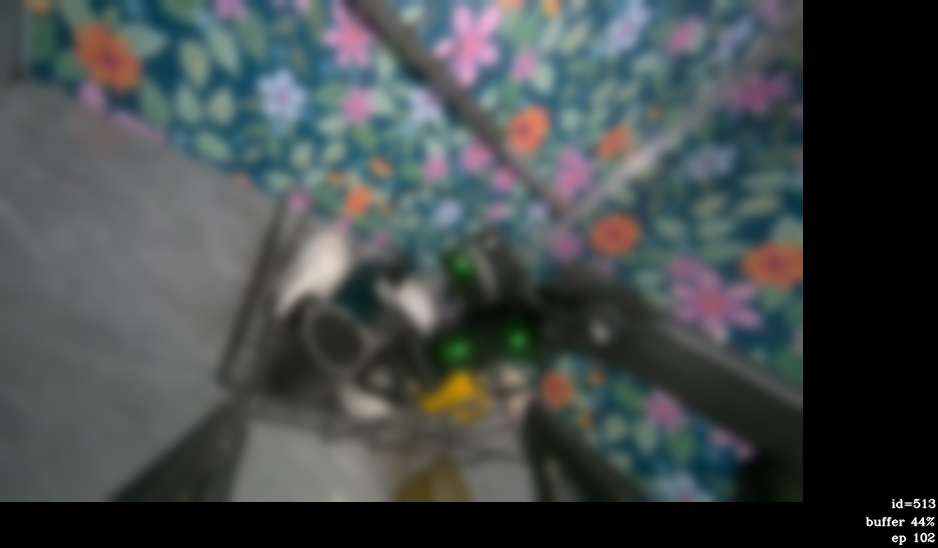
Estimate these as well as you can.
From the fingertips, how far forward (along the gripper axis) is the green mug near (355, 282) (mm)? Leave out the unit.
313
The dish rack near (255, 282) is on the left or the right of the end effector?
left
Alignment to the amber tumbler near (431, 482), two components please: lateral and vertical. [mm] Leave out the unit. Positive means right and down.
(58, 288)
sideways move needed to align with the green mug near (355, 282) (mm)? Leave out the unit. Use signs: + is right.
-42
